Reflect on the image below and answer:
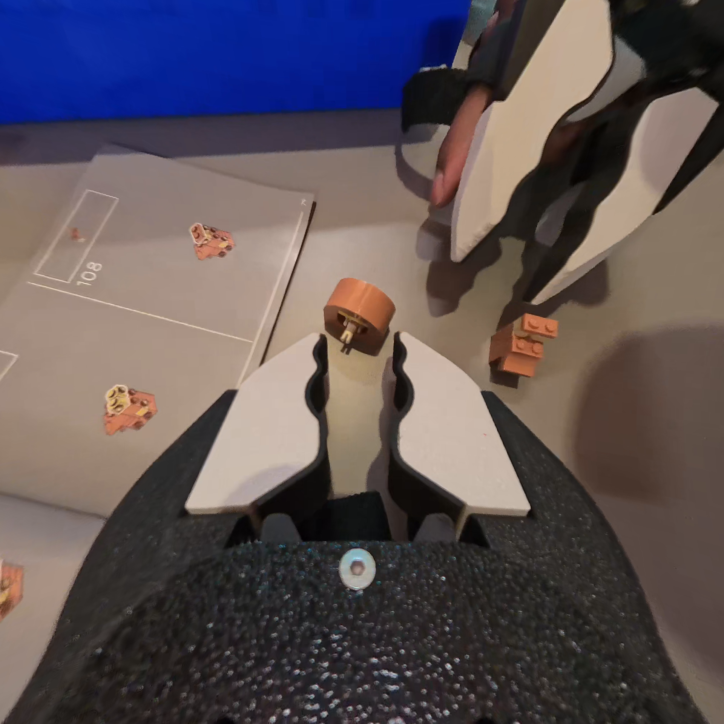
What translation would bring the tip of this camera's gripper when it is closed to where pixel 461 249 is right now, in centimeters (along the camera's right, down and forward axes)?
(4.4, -3.8, -1.2)

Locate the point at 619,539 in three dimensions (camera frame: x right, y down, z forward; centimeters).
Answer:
(12.9, 8.9, 15.2)

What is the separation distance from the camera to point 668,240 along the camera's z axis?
20.5 cm

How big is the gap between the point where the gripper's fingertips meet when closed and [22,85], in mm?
222

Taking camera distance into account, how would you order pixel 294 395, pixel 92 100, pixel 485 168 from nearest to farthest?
pixel 294 395 → pixel 485 168 → pixel 92 100

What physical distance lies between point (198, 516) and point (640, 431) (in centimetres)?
21.5

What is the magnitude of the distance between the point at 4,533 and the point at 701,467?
1.024 ft

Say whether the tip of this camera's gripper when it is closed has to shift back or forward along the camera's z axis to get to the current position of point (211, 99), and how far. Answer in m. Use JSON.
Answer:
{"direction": "forward", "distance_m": 0.039}

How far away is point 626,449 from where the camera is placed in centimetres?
16.4

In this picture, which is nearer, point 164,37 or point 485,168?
point 485,168

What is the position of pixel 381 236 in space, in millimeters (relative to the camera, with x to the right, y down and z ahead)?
(12, -75, 183)

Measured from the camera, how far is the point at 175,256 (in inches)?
6.45

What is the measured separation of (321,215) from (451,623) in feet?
0.627

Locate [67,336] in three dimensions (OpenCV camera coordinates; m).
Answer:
(-0.141, -0.012, 0.146)

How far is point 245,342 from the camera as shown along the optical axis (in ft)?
0.508

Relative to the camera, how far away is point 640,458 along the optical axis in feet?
0.538

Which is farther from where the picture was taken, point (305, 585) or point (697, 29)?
point (697, 29)

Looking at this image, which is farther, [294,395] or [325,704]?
[294,395]

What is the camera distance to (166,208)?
17.0 cm

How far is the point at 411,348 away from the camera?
0.113 m

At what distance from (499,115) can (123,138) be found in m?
0.210

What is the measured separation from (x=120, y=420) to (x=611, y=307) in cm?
27.3

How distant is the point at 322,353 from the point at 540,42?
13.1 cm

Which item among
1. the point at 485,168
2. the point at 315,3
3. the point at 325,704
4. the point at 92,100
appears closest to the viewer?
the point at 325,704

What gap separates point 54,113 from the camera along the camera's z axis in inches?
6.85

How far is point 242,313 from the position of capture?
159mm

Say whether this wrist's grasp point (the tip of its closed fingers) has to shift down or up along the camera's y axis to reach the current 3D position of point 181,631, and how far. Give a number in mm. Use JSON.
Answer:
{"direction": "down", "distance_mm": 48}
